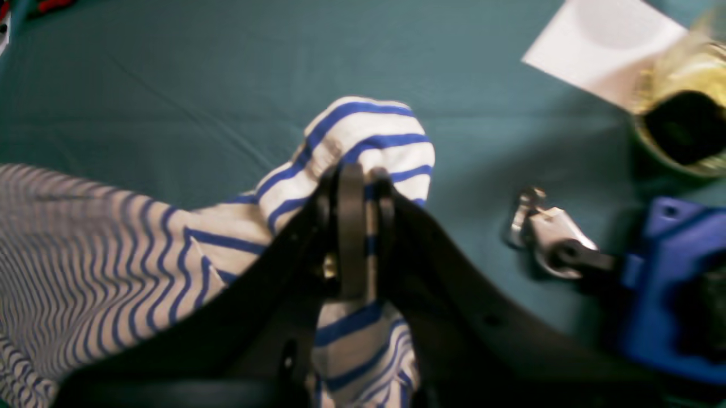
Prompt: Pixel (567, 263): more than 20 inches from the lens or not? True or false?
Response: False

Prompt: Please verify whether the lens is less than 7.1 inches from pixel (170, 187). True or false?
Response: False

Prompt: What is the distance between the camera and pixel (642, 259)? Roughly is fine. Reply in plain English.
Response: Pixel (642, 259) sits 7 inches from the camera.

Prompt: i need the depth for pixel (611, 84)
Roughly is fine. Reply in plain English.
Response: The depth of pixel (611, 84) is 9 inches.

